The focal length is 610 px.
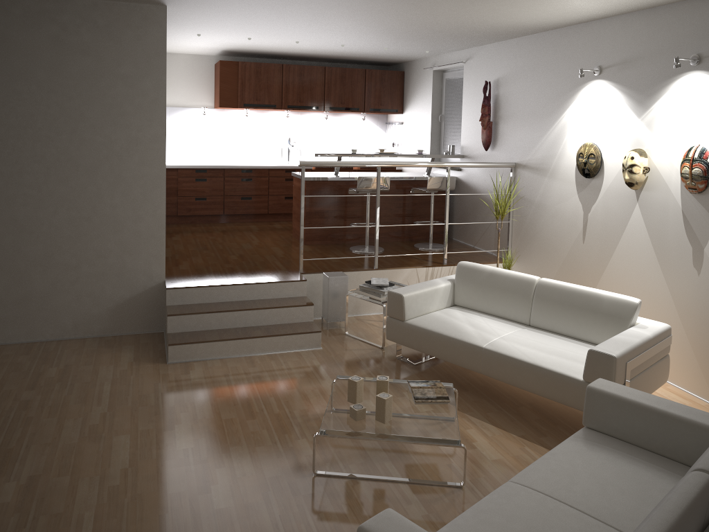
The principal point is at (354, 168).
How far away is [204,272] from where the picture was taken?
18.3 feet

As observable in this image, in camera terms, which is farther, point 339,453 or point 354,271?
point 354,271

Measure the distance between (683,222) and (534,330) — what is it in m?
1.32

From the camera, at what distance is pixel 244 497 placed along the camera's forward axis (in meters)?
2.98

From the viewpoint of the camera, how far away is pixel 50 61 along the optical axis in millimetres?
4854

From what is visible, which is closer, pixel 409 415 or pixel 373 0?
pixel 409 415

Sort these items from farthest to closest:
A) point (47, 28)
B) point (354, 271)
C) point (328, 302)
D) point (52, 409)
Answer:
point (354, 271), point (328, 302), point (47, 28), point (52, 409)

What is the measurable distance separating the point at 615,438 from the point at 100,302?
13.3 feet

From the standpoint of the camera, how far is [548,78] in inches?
230

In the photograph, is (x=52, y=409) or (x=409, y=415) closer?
(x=409, y=415)

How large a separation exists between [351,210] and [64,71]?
3466 mm

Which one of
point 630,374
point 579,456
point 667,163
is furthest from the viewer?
point 667,163

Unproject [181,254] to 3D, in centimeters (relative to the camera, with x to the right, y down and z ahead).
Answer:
(-181, 89, 632)

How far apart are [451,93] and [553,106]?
2329 mm

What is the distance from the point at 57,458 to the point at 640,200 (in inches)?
170

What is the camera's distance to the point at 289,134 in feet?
30.2

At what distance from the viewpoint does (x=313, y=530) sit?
275cm

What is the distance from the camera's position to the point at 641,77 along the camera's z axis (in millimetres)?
4748

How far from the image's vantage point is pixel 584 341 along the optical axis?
4.19m

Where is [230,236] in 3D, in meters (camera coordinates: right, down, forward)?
(-1.51, 0.82, 7.40)

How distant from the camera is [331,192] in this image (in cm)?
705

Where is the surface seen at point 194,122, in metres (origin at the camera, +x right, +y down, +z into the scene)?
(-2.31, -0.67, 8.73)

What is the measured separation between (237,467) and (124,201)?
2.65m
